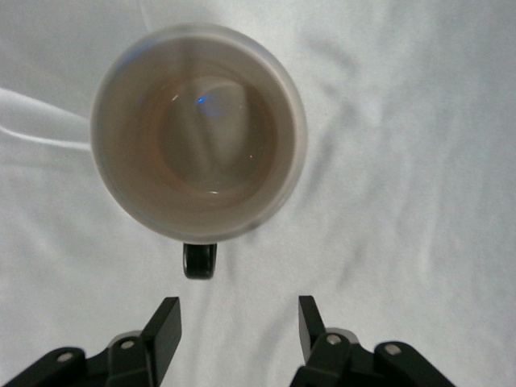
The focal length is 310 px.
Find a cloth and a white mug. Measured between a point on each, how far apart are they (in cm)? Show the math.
Cloth: at (395, 227), depth: about 24.0 cm
White mug: at (199, 125), depth: about 20.5 cm
Offset across the image: about 16.1 cm
Depth offset = 24.0 - 20.5 = 3.5 cm
Total distance = sqrt(offset across the image^2 + depth offset^2) = sqrt(16.1^2 + 3.5^2) = 16.5 cm
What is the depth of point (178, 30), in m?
0.165
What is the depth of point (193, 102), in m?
0.200
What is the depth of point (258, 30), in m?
0.208
